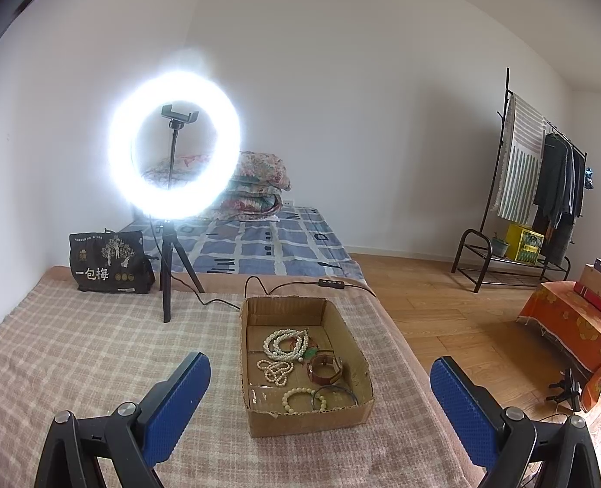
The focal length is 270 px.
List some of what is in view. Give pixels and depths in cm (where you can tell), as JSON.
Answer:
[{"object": "checked pink-and-cream blanket", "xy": [99, 357], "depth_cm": 34.3}, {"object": "open cardboard box", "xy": [307, 417], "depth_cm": 25.9}, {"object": "black printed bag", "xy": [108, 269], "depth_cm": 52.3}, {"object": "ring light tripod", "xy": [165, 275]}]

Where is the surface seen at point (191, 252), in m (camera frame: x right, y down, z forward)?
(-0.369, 0.022, 0.854)

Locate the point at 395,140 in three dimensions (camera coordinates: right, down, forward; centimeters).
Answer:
(63.9, -73.5, 167.3)

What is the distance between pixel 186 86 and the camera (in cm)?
37.5

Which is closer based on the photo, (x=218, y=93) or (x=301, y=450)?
(x=301, y=450)

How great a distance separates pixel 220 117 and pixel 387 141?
1535mm

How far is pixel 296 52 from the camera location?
4.640ft

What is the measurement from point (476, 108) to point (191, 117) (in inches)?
85.35

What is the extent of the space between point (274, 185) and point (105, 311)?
0.923m

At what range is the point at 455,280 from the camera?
167.1 centimetres

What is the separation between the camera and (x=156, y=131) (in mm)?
1303

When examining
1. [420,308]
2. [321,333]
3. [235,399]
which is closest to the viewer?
[235,399]

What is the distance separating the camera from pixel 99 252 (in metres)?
0.514

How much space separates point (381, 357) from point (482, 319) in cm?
118.0

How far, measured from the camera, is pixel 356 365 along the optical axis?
1.205 feet

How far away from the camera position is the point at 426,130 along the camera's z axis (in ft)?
5.424

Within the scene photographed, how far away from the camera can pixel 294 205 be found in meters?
1.767

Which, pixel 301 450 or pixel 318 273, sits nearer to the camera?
pixel 301 450
